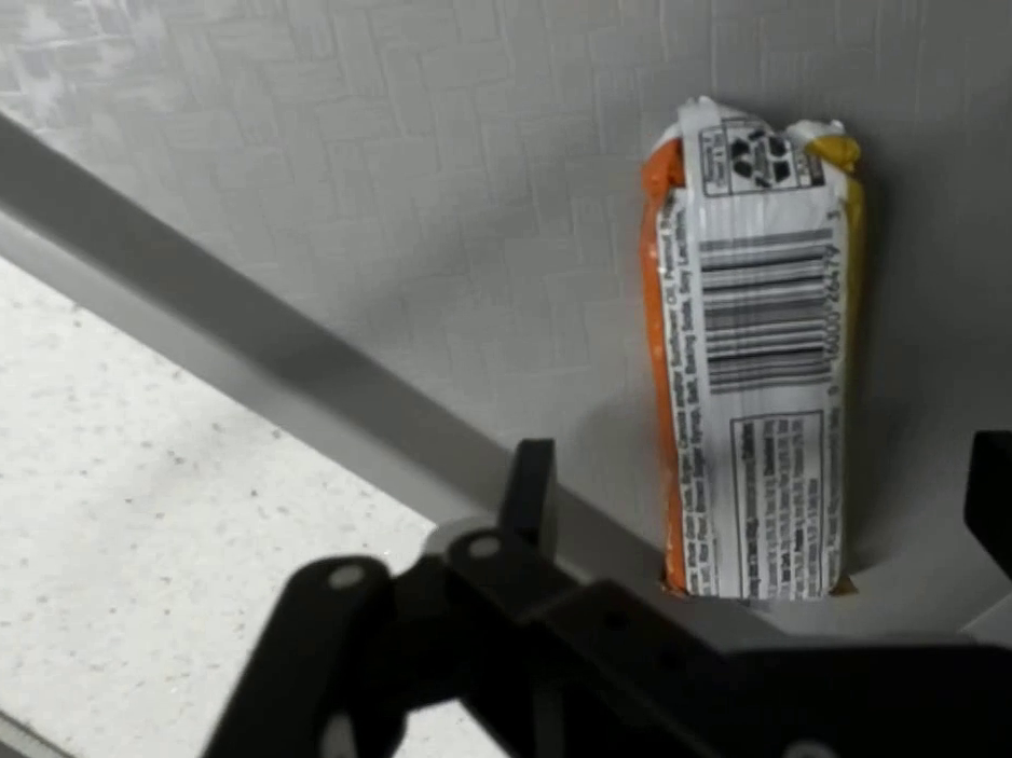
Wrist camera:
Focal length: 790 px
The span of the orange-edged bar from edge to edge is 4.1 centimeters.
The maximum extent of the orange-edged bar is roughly 10.8 centimeters.
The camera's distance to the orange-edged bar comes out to 15.7 centimeters.
